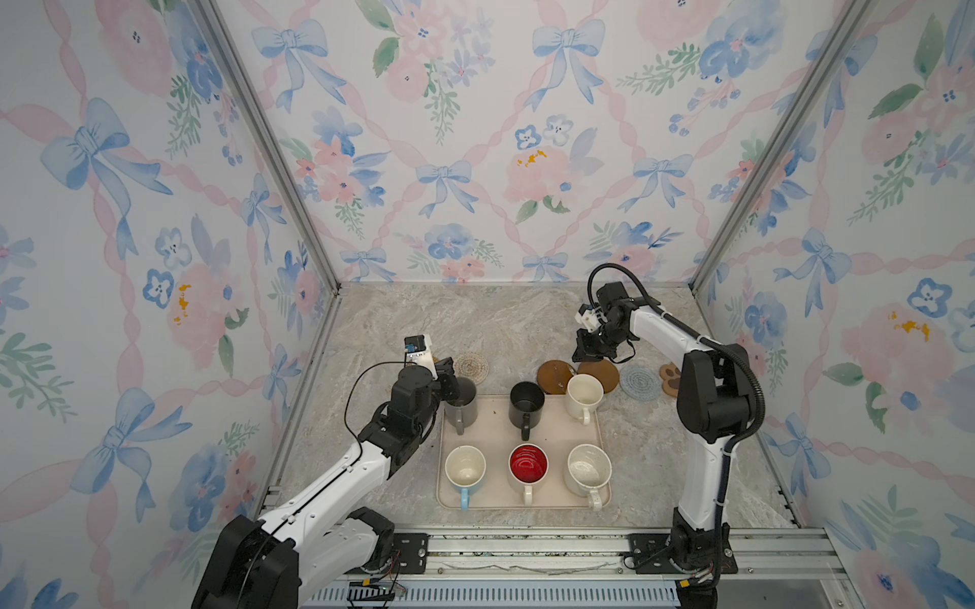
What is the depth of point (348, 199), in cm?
103.2
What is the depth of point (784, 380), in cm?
90.5
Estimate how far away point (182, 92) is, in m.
0.660
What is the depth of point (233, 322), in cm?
78.2
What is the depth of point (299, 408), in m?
0.982
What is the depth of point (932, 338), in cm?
58.7
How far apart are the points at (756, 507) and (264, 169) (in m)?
1.352
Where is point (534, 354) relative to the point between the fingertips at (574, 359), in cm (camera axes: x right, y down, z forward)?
-9.4, -0.6, 7.9
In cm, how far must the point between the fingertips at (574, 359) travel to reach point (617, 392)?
14.3
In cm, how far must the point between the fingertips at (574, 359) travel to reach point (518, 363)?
15.5
